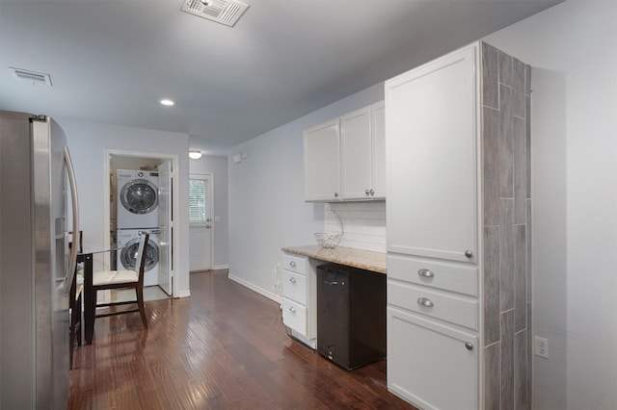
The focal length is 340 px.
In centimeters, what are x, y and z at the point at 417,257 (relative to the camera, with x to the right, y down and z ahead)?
(66, 32, 203)

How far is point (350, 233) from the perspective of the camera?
3436 millimetres

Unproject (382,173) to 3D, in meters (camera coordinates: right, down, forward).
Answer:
(0.57, -0.24, 2.61)

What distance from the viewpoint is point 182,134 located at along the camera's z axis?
498cm

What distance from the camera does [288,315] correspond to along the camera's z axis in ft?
10.6

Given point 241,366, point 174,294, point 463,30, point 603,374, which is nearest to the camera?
point 603,374

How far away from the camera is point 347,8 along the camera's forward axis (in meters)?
1.91

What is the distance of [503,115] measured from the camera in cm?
183

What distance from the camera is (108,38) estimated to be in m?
2.22

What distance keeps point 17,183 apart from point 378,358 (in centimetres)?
267

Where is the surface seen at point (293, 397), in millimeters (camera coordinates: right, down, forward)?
(-102, 1313, 2295)

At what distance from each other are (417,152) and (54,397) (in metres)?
2.26

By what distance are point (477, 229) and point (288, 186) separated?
2934 mm

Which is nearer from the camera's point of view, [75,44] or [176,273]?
[75,44]

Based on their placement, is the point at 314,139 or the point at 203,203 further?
the point at 203,203

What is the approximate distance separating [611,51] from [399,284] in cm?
167

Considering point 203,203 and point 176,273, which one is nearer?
point 176,273

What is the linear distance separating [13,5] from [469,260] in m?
2.83

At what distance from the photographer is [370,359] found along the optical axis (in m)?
2.77

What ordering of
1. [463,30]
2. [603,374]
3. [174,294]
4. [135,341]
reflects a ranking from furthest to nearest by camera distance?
[174,294] > [135,341] > [463,30] > [603,374]

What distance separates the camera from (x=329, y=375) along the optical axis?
2.59 m

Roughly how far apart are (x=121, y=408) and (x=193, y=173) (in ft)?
17.3

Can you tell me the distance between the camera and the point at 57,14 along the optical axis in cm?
195
